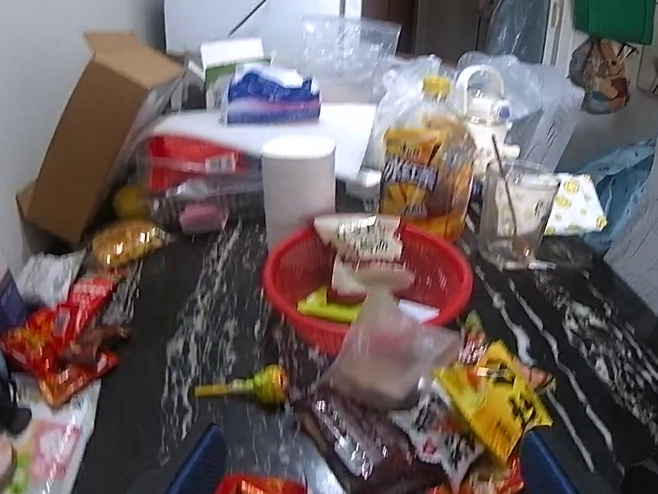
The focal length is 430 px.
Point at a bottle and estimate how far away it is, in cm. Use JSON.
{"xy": [427, 147], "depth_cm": 42.5}
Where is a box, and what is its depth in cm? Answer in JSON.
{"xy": [126, 84], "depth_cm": 37.8}
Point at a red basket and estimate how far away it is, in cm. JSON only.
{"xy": [298, 268], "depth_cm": 41.5}
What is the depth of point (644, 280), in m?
0.655
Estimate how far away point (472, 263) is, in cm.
49.5
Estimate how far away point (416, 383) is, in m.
0.275
